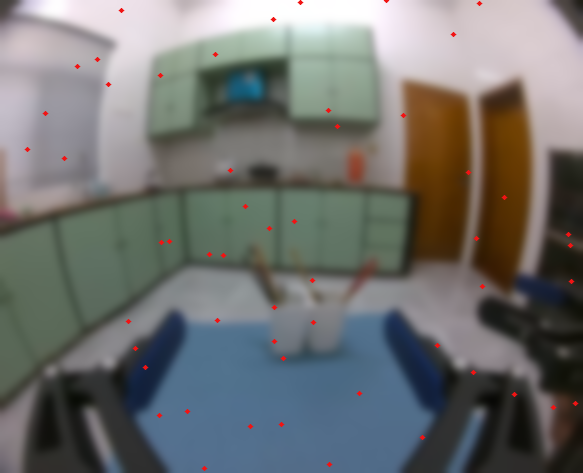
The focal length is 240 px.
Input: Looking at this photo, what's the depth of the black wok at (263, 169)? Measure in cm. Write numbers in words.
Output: two hundred seventeen centimetres
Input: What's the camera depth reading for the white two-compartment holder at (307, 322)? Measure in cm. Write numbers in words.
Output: forty-five centimetres
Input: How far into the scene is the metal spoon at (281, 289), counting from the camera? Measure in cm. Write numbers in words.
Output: forty-seven centimetres
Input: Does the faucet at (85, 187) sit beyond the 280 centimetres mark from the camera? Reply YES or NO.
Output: NO
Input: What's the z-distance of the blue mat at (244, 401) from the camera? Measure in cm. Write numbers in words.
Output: thirty-three centimetres
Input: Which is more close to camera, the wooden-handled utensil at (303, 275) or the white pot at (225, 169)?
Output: the wooden-handled utensil
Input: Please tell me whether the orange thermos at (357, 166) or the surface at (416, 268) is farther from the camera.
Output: the surface at (416, 268)
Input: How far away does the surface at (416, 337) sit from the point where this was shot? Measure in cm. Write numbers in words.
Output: nine centimetres
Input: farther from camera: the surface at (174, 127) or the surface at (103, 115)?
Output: the surface at (174, 127)
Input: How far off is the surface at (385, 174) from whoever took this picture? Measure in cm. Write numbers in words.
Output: two hundred thirty-five centimetres
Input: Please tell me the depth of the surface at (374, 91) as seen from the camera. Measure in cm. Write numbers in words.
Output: one hundred seventy-six centimetres
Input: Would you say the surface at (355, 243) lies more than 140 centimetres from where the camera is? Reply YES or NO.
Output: YES
